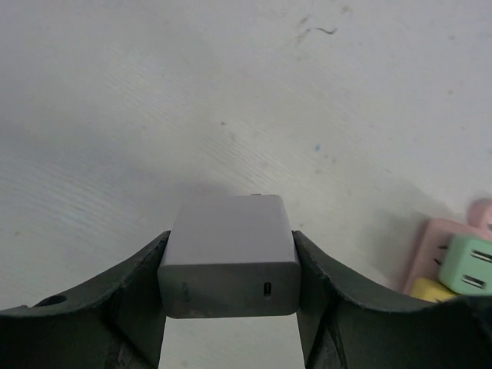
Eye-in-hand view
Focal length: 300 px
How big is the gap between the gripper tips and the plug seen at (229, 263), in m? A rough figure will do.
around 0.04 m
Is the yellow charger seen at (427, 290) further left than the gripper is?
no
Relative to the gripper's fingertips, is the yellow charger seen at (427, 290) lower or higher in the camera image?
lower
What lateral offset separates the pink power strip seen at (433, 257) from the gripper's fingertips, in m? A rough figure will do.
0.15 m right
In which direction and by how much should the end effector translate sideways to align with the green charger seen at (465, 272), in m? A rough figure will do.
0.15 m right
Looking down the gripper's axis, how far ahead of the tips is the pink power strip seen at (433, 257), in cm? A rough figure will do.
around 3 cm
